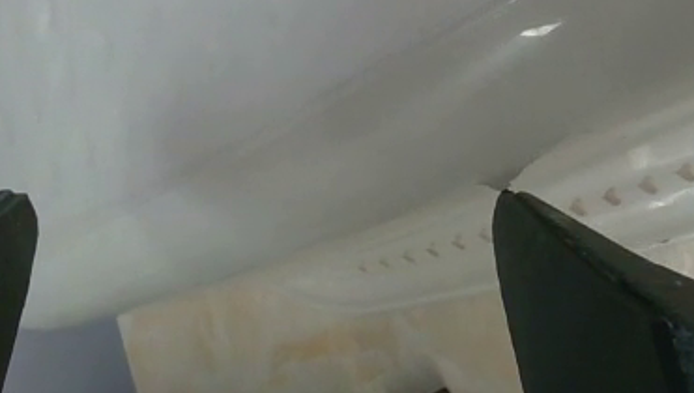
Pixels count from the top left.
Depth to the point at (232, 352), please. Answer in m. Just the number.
0.394

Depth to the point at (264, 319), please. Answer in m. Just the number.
0.375

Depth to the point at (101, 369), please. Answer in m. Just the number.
0.489

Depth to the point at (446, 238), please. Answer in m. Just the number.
0.301

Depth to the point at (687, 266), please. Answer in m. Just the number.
0.248

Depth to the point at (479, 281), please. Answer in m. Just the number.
0.296

